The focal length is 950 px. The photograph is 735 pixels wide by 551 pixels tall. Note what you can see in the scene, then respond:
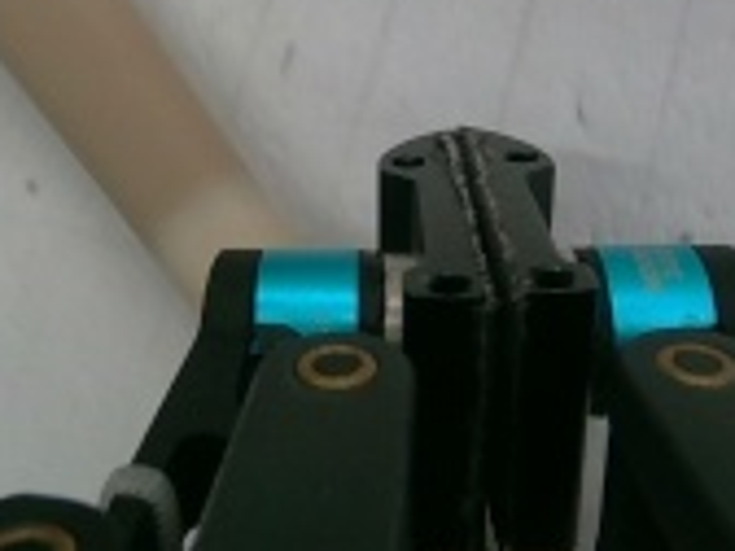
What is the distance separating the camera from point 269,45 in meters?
0.135

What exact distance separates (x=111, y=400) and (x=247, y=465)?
76 millimetres

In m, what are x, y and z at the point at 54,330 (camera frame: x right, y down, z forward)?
(-0.045, 0.008, 0.137)

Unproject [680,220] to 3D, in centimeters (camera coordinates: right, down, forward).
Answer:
(3.6, -0.6, 11.1)

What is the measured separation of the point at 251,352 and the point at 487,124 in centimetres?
5.4

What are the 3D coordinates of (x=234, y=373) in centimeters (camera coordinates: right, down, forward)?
(-1.1, 0.8, 7.8)

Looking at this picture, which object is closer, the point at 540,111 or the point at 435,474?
the point at 435,474

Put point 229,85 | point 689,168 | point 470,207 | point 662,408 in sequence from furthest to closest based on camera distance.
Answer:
point 229,85
point 689,168
point 470,207
point 662,408

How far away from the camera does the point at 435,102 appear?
0.408ft

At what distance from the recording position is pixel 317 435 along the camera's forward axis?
2.47 inches

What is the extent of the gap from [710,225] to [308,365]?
0.060 metres

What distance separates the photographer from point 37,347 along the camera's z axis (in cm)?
13.7

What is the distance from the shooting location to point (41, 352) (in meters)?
0.137

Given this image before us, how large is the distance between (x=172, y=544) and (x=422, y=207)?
1.46 inches

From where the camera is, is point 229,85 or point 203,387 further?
point 229,85

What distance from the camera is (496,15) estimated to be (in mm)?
124

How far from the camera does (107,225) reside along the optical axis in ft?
0.451

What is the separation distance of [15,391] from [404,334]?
8.0 centimetres

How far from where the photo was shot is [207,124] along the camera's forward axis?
0.433 feet

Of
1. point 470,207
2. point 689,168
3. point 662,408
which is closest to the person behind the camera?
point 662,408

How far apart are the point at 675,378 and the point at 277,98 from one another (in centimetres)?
8.0

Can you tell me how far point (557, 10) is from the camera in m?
0.121

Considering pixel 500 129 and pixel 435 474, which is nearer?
pixel 435 474
